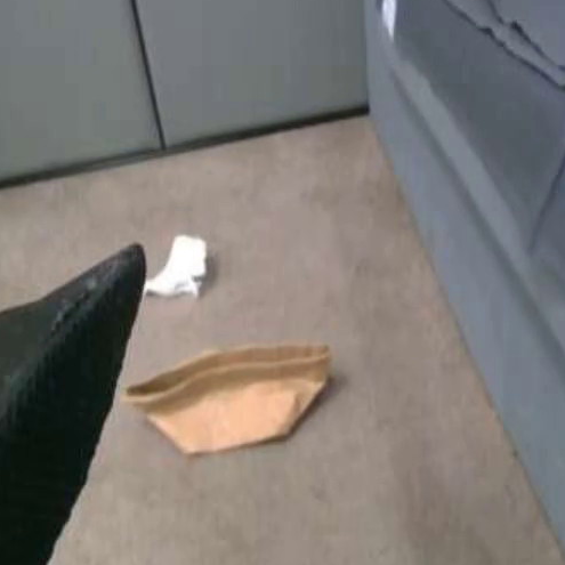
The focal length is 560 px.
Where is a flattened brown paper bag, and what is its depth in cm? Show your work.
Location: (231, 409)
Edges: (144, 414), (330, 380)
Size in pixels = sqrt((330 - 144)^2 + (414 - 380)^2) = 189 px
Actual size ≈ 20.5 cm
Depth = focal length * actual size / size in pixels = 560 * 20.5 / 189 = 60.7 cm
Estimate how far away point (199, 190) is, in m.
1.00
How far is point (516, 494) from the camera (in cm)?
51.5
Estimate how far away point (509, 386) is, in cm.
53.0
